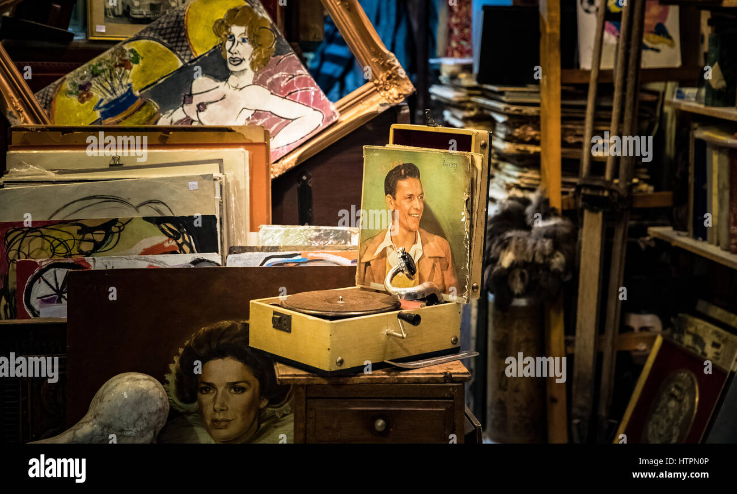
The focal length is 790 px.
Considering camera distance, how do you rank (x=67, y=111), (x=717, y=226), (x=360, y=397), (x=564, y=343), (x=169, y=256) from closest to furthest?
(x=360, y=397) → (x=169, y=256) → (x=67, y=111) → (x=717, y=226) → (x=564, y=343)

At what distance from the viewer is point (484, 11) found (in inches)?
137

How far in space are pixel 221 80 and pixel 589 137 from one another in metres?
1.61

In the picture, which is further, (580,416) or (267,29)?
(580,416)

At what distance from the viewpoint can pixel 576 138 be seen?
3.51 m

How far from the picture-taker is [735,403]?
2.87m

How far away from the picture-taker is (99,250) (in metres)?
2.20

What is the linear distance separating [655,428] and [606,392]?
9.7 inches

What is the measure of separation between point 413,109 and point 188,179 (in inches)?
98.0

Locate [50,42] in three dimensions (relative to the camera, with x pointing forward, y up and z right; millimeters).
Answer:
(2695, 699, -1087)

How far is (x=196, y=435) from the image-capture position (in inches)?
80.5

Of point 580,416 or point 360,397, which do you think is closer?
point 360,397

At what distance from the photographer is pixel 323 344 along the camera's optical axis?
171cm

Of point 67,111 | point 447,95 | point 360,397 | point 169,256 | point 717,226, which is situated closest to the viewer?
point 360,397

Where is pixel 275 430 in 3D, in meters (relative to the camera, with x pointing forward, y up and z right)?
(2.09, -0.49, -0.25)

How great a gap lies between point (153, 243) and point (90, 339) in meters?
0.33

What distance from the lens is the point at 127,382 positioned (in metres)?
1.87

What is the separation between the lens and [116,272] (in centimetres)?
200

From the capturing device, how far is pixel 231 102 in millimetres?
2588

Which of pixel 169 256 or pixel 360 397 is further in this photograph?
pixel 169 256

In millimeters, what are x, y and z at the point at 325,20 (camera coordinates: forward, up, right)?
(4219, 1212, -229)

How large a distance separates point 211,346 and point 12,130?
95 centimetres
